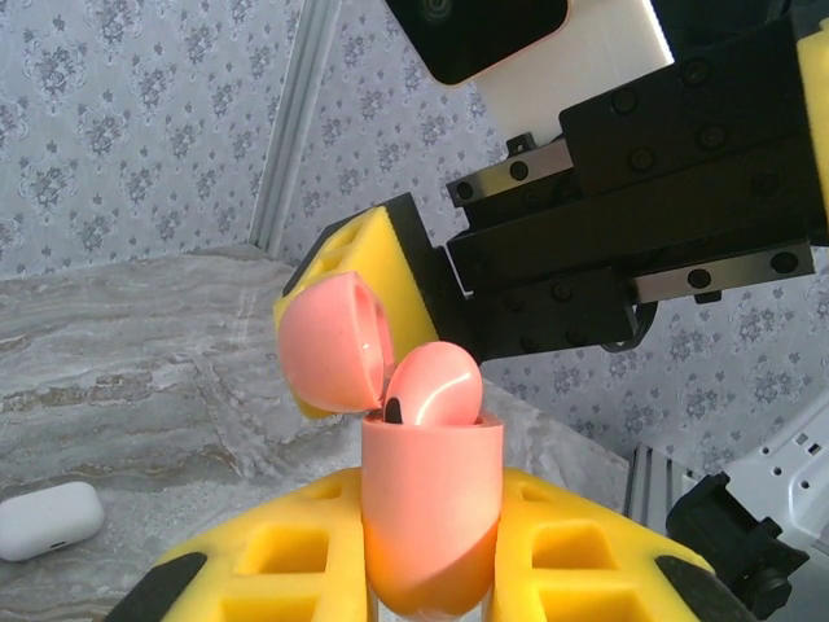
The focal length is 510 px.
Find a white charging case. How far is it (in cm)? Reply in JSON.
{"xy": [49, 518], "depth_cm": 33.0}
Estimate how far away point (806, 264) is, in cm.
12.6
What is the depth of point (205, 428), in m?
0.476
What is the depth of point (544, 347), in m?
0.163
